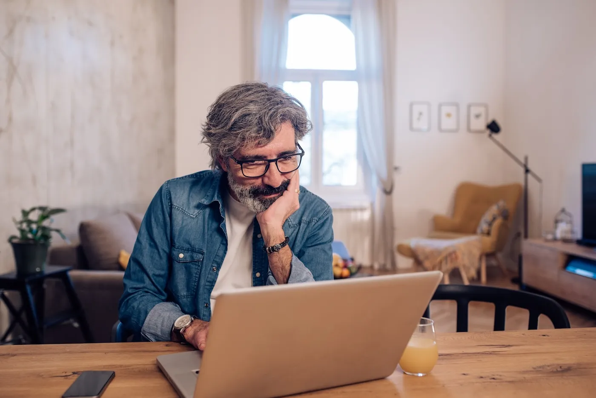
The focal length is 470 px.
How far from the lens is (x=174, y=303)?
1213mm

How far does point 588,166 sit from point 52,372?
156 inches

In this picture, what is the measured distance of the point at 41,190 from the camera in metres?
2.72

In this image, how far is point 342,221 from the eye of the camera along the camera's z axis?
5500mm

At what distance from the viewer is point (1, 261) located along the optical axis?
95.6 inches

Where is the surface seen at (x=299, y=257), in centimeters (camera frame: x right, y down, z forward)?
(1, 16, 128)

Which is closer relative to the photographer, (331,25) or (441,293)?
(441,293)

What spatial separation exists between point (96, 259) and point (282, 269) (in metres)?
1.76

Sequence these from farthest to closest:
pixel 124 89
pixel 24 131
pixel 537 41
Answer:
pixel 537 41 → pixel 124 89 → pixel 24 131

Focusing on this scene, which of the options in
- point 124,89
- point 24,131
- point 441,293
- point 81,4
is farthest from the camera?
point 124,89

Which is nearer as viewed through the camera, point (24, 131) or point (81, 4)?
point (24, 131)

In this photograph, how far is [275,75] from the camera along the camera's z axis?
536cm

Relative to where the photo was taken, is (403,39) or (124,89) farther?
(403,39)

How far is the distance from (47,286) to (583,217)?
3.77 meters

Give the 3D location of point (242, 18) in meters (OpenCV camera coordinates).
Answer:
(-0.62, -2.03, 5.31)

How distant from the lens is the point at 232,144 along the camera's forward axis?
1.22 meters

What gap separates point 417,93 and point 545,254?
2.45m

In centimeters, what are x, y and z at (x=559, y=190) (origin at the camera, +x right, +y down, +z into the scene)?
(248, -8, 448)

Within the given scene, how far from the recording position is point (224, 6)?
5.31 meters

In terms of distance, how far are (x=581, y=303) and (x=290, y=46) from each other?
3.98 metres

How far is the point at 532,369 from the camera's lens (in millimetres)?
854

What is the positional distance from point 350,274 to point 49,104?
81.9 inches

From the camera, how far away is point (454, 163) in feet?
18.2
